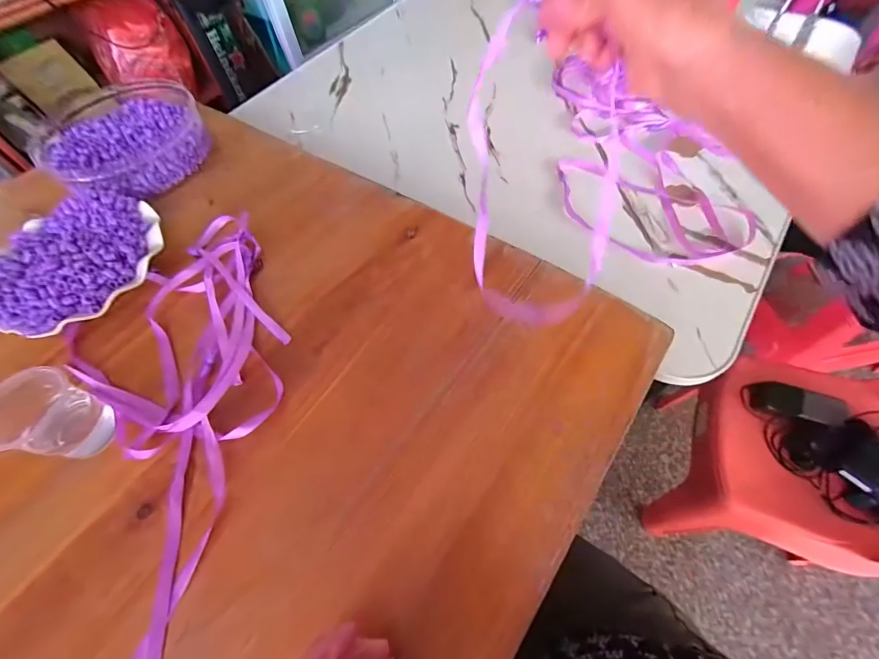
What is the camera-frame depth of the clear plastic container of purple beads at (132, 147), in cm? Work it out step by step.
Opposite edges: (33, 145), (211, 144)
Real size across the line of sight: about 24.0 cm
Size in the image = sqrt((211 - 33)^2 + (145 - 144)^2) = 178 px
Focal length: about 390 px
Distance from the camera = focal length * real size / size in the image = 390 * 24.0 / 178 = 52.6 cm
